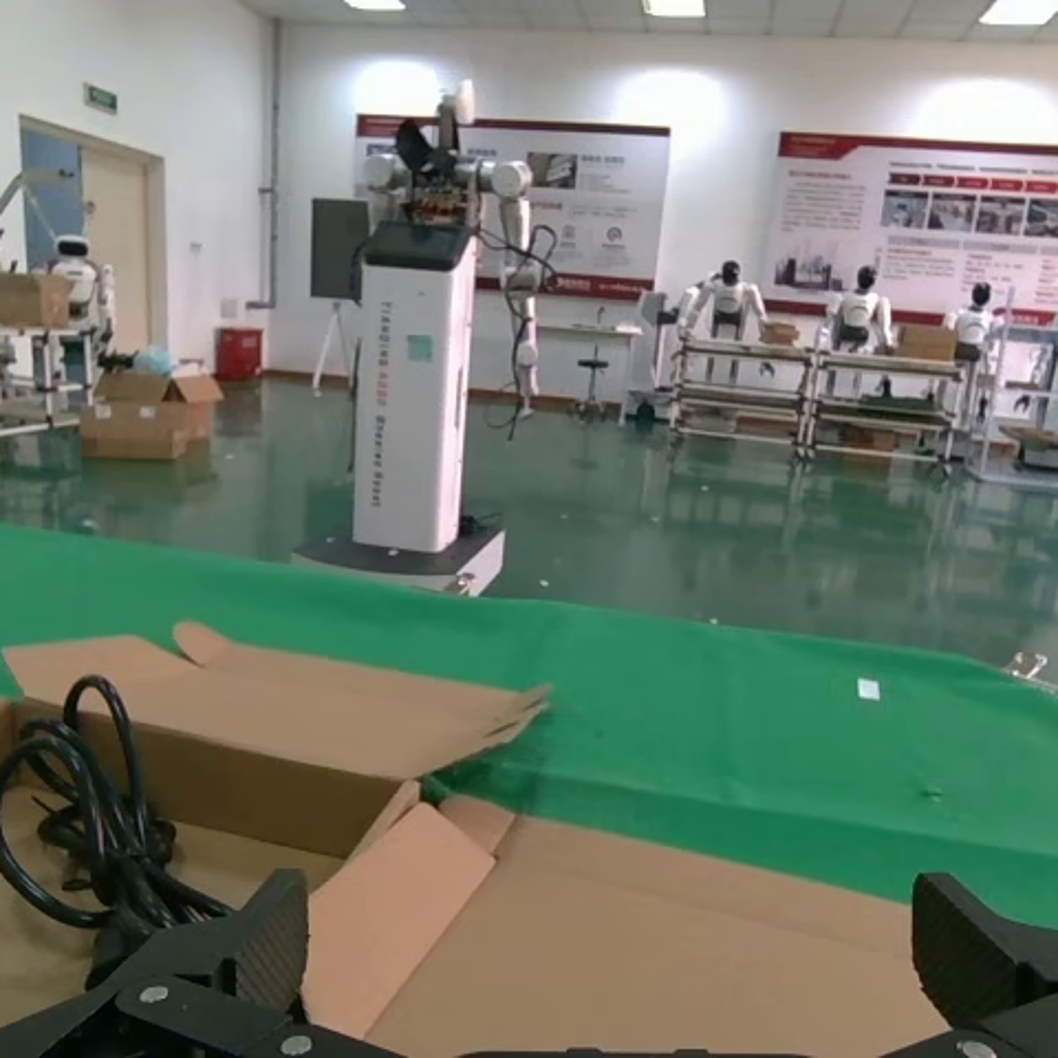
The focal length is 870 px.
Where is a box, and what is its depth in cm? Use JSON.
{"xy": [23, 298], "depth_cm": 463.5}
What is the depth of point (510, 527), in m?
3.995
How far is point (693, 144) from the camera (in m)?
6.296
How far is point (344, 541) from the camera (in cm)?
273.4
